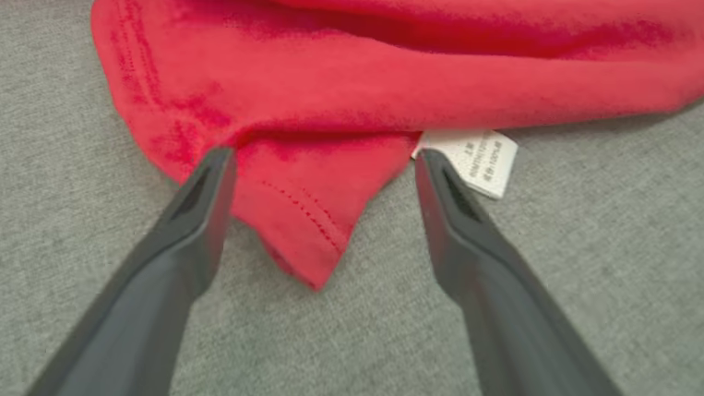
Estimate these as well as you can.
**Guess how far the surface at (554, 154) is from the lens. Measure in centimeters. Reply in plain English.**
It's about 16.4cm away.

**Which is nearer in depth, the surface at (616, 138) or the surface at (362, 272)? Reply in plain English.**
The closer one is the surface at (362, 272).

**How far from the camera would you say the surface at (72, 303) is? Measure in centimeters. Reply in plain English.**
Maybe 11.7cm.

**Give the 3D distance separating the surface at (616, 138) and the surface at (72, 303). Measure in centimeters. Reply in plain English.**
Best guess: 18.8cm.

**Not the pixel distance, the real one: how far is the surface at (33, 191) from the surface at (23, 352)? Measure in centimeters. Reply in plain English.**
~4.9cm

